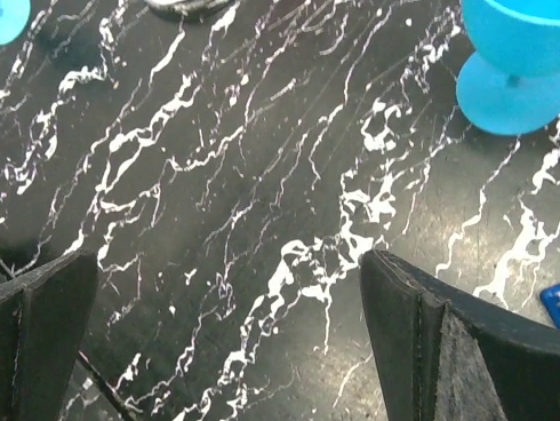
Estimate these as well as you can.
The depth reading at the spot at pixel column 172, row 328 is 39.6cm.
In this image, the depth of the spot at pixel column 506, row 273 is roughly 32.1cm.
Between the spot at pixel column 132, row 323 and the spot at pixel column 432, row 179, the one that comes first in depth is the spot at pixel column 432, row 179.
